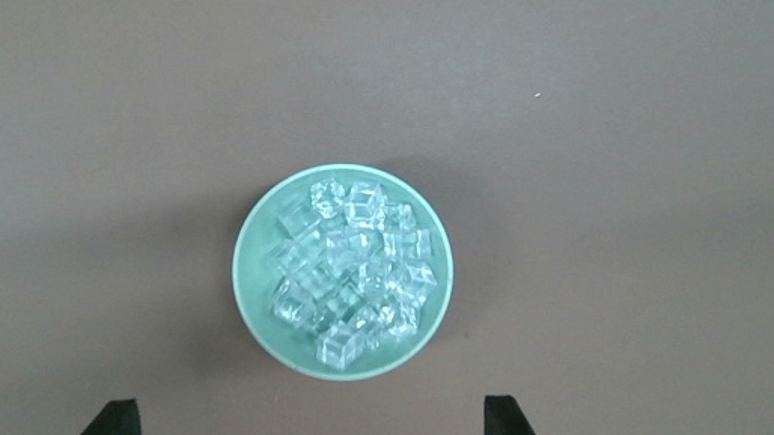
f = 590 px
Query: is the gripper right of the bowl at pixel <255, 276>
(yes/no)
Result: Yes
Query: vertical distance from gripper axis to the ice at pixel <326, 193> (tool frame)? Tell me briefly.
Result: Target offset 0.038 meters up.
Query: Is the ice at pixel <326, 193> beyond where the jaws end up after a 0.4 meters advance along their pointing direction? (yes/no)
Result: No
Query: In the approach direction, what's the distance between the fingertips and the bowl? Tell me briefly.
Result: 0.198 meters along the approach axis.
